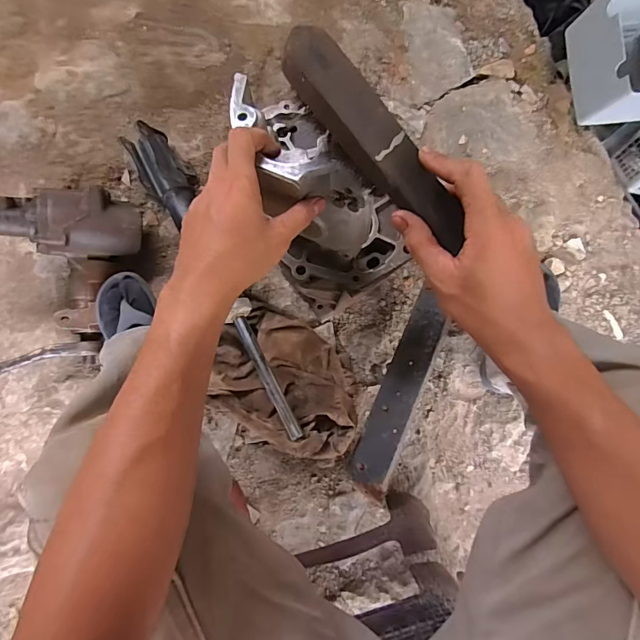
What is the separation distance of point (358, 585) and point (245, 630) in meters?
0.494

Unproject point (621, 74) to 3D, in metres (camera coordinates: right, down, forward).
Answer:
(0.530, -0.430, 0.742)

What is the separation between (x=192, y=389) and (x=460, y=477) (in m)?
0.653

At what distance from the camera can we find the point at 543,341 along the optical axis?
278 millimetres

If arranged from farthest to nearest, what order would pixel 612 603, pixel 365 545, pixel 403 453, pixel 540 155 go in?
1. pixel 540 155
2. pixel 403 453
3. pixel 365 545
4. pixel 612 603

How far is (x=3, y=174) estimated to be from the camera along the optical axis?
0.810 meters

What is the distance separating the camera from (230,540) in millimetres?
322

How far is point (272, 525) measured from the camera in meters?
0.741

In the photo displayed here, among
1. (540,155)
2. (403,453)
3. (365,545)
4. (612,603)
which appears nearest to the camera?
(612,603)

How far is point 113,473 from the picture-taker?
0.793ft

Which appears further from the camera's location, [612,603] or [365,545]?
[365,545]

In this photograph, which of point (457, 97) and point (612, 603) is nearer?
point (612, 603)

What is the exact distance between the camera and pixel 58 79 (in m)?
0.805

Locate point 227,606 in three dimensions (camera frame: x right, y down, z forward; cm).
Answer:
(-6.5, 20.2, 29.8)

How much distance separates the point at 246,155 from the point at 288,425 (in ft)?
1.497

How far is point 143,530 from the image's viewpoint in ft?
0.770

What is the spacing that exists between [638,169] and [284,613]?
1.221 m

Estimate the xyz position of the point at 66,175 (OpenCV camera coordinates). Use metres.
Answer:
(-0.475, -0.270, 0.791)

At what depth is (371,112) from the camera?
0.922 ft

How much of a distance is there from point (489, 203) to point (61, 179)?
80.1cm

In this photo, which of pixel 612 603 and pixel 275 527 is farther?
pixel 275 527

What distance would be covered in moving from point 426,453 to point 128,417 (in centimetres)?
63.3

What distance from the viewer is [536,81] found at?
0.884m
